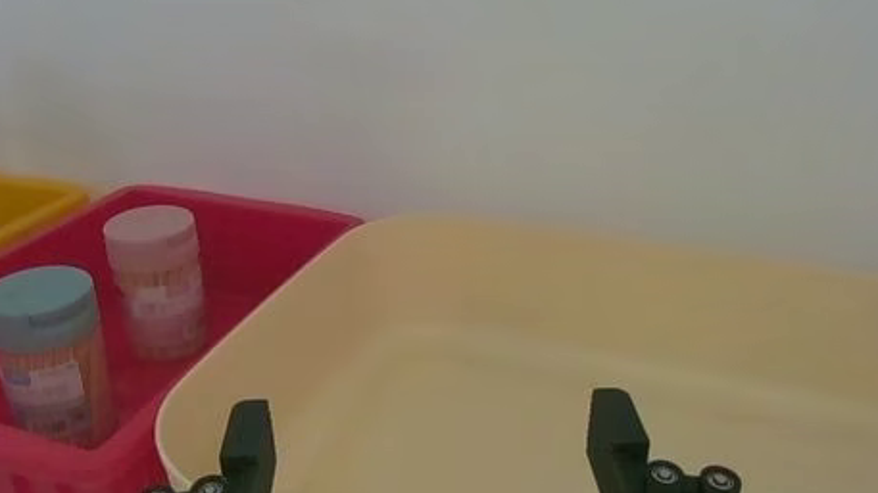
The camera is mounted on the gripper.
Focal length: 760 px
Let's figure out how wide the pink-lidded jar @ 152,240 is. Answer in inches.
1.7
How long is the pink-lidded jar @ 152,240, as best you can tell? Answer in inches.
3.4
